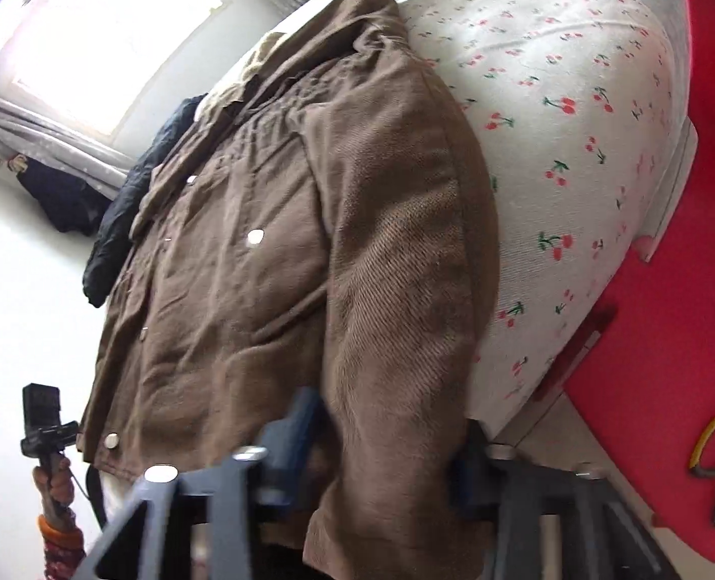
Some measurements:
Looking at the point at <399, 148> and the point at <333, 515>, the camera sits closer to the point at <333, 515>.
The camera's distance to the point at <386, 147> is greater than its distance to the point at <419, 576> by 49 mm.
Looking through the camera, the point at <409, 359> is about 82 mm away.
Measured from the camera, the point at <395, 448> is 75 mm away.
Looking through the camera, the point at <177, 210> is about 351 mm away.
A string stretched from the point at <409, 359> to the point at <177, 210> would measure 387 mm.
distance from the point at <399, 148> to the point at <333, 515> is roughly 131 mm
